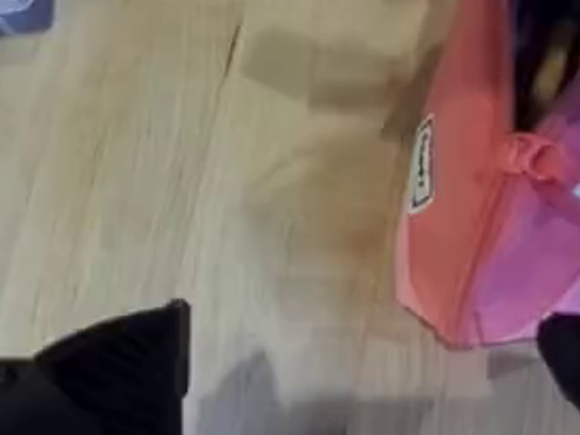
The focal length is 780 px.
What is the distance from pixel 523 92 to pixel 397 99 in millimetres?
73

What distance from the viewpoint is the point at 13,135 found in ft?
1.35

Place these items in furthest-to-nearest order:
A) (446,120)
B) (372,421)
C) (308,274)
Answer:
(308,274) > (372,421) > (446,120)

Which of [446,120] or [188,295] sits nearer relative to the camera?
[446,120]

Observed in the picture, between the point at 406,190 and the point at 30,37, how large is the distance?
0.23 metres

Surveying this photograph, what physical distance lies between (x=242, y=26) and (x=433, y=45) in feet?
0.31

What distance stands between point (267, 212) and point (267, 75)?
7.2 centimetres

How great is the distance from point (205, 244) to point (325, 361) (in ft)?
0.26

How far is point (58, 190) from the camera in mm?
395

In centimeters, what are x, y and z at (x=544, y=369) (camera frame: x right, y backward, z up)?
(10.3, -33.1, -6.3)

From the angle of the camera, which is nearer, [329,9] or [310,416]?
[310,416]

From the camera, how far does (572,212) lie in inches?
10.83

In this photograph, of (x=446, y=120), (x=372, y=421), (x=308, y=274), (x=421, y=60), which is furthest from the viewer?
(x=421, y=60)

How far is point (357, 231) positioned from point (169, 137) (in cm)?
10.8

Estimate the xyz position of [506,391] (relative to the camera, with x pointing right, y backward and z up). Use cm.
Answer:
(8.9, -33.0, -7.2)

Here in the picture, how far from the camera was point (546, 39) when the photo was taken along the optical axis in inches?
12.68

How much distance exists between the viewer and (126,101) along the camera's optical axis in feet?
1.33

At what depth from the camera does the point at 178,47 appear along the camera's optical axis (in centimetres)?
40.9

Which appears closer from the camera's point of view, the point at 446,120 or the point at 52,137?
the point at 446,120

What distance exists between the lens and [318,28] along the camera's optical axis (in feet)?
1.31

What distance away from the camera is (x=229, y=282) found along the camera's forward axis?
1.194ft

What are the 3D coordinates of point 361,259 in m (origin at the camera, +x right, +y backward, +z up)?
(0.032, -0.358, -0.019)

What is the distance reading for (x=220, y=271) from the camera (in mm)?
366
